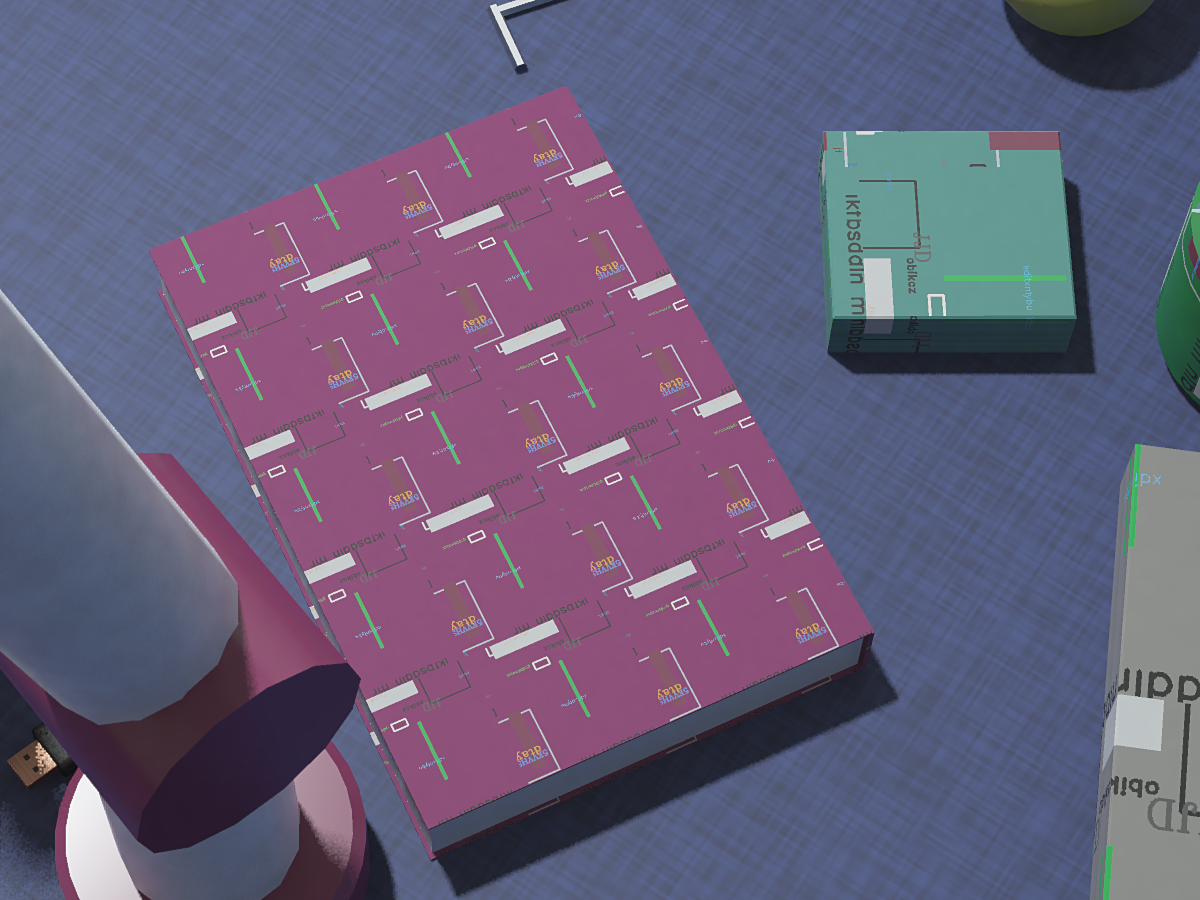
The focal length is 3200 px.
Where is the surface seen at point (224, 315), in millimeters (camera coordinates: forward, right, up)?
(1099, -129, 46)

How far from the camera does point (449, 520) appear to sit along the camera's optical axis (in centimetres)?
106.5

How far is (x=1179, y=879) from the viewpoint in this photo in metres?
1.010

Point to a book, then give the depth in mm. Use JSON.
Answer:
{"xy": [507, 468], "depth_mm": 1074}

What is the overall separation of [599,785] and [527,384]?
5.48 inches

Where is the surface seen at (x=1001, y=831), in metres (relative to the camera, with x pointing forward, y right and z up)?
(1.051, 0.132, -0.125)

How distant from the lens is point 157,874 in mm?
965

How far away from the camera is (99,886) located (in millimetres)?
1000

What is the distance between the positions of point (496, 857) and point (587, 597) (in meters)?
0.090

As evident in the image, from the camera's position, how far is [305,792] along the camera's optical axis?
101.5 cm

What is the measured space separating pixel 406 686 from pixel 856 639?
0.148 m

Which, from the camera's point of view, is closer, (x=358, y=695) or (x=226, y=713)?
(x=226, y=713)

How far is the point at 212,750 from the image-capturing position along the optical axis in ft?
2.768

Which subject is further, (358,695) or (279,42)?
(279,42)

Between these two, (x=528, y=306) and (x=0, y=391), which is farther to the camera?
(x=528, y=306)

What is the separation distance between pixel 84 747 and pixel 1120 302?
0.453 metres

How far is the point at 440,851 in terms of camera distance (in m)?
1.043

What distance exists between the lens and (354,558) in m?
1.058
